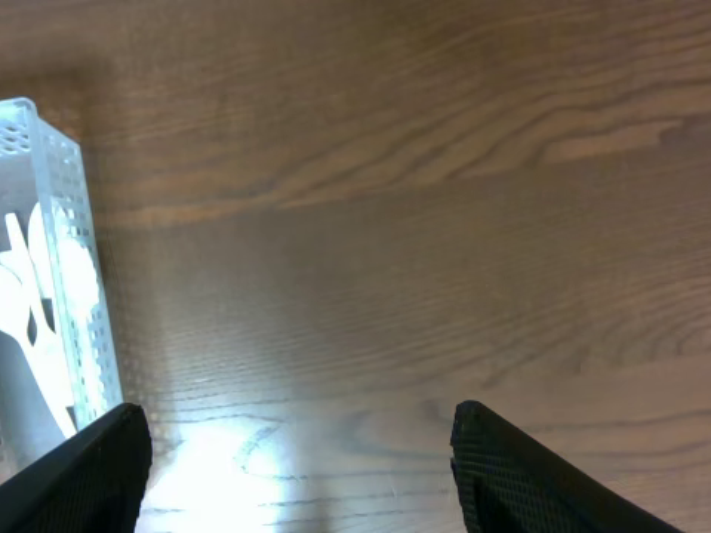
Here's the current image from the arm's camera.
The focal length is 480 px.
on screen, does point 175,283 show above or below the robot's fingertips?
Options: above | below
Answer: above
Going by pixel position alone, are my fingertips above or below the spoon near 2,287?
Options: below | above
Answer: below
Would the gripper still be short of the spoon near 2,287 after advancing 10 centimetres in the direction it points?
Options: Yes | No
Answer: Yes
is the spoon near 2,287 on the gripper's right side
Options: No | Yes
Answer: No
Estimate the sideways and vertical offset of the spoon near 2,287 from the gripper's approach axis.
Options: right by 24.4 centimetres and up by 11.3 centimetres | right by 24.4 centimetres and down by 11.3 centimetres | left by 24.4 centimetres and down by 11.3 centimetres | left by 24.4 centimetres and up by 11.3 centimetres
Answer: left by 24.4 centimetres and down by 11.3 centimetres
